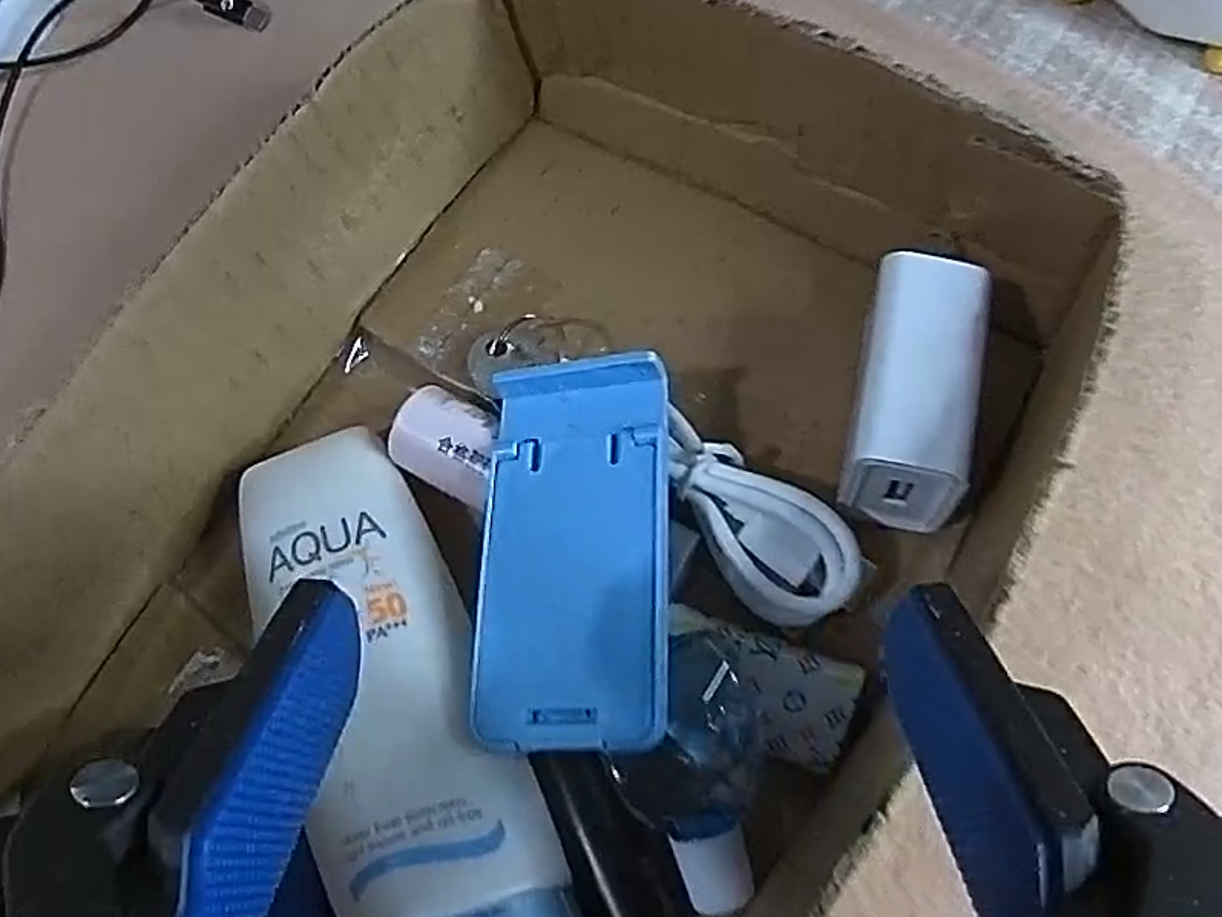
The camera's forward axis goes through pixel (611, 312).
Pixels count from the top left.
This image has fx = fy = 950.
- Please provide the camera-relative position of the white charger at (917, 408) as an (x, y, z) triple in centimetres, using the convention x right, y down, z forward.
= (5.5, 1.1, 17.0)
